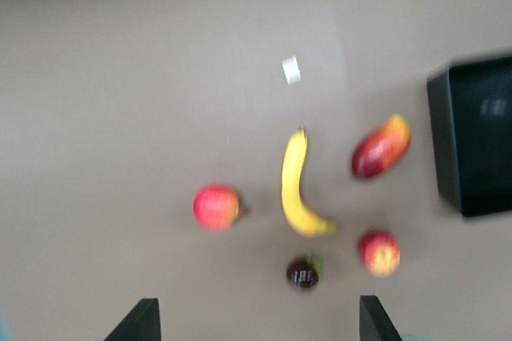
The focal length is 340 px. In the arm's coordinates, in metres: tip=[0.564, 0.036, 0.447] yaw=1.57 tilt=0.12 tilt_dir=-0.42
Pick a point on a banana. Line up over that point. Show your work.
Banana: pixel (307, 223)
Spot straight below the gripper: (289, 164)
Offset right in the image: about 0.030 m
Offset up in the image: about -0.104 m
Image right, in the arm's axes = (cos(yaw), sin(yaw)) = (cos(1.57), sin(1.57)) = (0.001, 1.000)
Image up, in the arm's axes = (-sin(yaw), cos(yaw)) = (-1.000, 0.001)
Move = offset right * image right + offset up * image up = 0.030 * (0.001, 1.000) + (-0.104) * (-1.000, 0.001) = (0.104, 0.030) m
Goal = tip + move = (0.564, 0.036) + (0.104, 0.030) = (0.668, 0.066) m
Length of the move = sqrt(0.104^2 + 0.030^2) = 0.108 m
Lined up before the move (within 0.02 m)? 0.108 >= 0.02, so no
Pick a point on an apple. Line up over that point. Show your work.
Apple: pixel (379, 247)
Spot straight below the gripper: (289, 164)
Offset right in the image: about 0.148 m
Offset up in the image: about -0.135 m
Image right, in the arm's axes = (cos(yaw), sin(yaw)) = (cos(1.57), sin(1.57)) = (0.001, 1.000)
Image up, in the arm's axes = (-sin(yaw), cos(yaw)) = (-1.000, 0.001)
Move = offset right * image right + offset up * image up = 0.148 * (0.001, 1.000) + (-0.135) * (-1.000, 0.001) = (0.135, 0.148) m
Goal = tip + move = (0.564, 0.036) + (0.135, 0.148) = (0.699, 0.184) m
Length of the move = sqrt(0.135^2 + 0.148^2) = 0.200 m
Lined up before the move (within 0.02 m)? 0.200 >= 0.02, so no
